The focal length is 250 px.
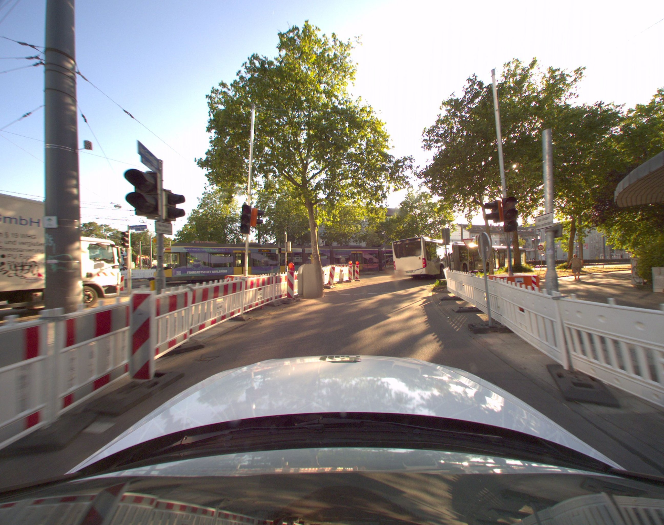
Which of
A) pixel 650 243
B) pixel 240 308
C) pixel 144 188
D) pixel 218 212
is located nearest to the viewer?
pixel 144 188

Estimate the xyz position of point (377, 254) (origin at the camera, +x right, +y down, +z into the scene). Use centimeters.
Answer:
(504, -77, 3051)

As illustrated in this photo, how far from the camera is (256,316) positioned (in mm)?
6949

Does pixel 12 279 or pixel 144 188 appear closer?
pixel 144 188

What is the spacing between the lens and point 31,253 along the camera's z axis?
706cm

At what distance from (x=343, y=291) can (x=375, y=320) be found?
617 centimetres

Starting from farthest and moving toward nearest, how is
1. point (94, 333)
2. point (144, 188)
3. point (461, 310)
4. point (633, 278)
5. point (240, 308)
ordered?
point (633, 278), point (461, 310), point (240, 308), point (144, 188), point (94, 333)

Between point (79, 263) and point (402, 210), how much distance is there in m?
52.9

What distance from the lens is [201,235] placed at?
50488 millimetres

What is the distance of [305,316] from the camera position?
279 inches

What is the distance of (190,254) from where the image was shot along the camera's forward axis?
65.3 feet

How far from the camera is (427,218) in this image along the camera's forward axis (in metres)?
52.0

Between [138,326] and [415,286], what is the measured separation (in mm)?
13404

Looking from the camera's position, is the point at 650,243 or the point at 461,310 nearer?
the point at 461,310

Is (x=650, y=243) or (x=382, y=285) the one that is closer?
(x=650, y=243)

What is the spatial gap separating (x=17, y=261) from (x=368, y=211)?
565 inches

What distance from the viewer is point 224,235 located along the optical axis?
50.2 m

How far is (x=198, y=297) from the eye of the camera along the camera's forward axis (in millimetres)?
4652

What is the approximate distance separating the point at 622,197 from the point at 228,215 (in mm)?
59438

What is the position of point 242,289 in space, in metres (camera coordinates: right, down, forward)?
(-2.48, 0.73, 6.56)

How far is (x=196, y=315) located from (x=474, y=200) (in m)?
18.3

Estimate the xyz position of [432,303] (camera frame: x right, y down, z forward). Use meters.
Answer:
(3.43, 1.52, 8.92)

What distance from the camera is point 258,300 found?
25.1ft
